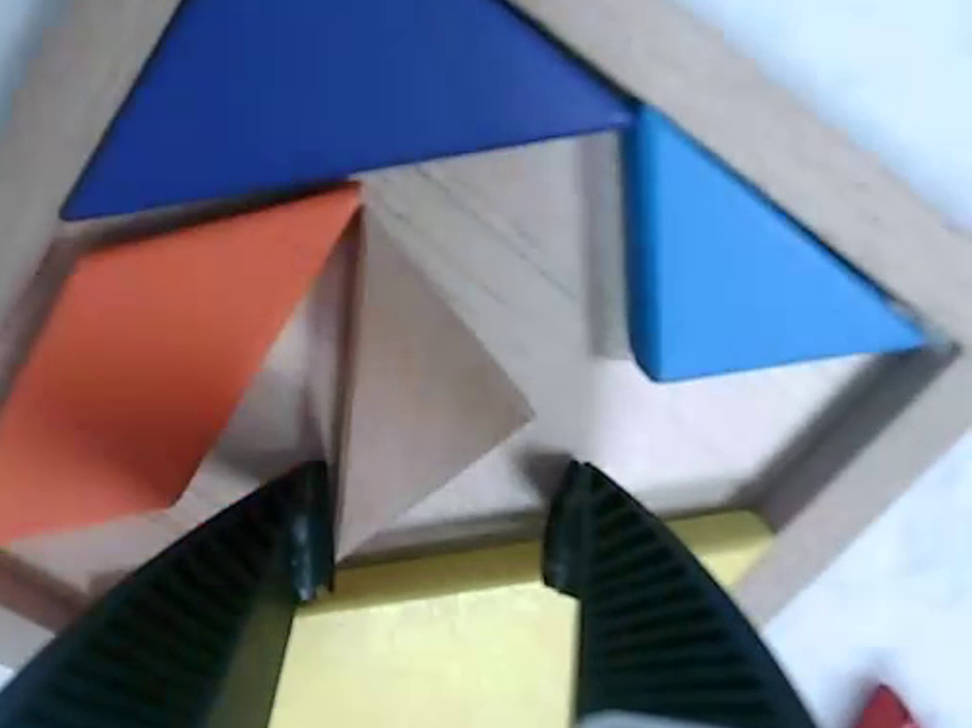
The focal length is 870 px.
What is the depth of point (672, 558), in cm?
10.4
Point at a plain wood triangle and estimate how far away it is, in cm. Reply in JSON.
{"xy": [411, 397], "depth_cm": 11.8}
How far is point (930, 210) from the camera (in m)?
0.107
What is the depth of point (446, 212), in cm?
11.4
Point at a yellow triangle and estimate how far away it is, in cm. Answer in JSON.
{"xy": [411, 668], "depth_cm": 13.1}
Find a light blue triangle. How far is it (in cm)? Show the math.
Location: (730, 273)
Opposite edges: (658, 382), (788, 218)
Apparent size = sqrt((788 - 658)**2 + (382 - 218)**2) = 209 px
Real size ~ 2.5 cm
Distance = focal length * real size / apparent size = 870 * 2.5 / 209 = 10.4 cm
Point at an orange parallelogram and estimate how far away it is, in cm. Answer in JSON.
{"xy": [150, 359], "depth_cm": 11.3}
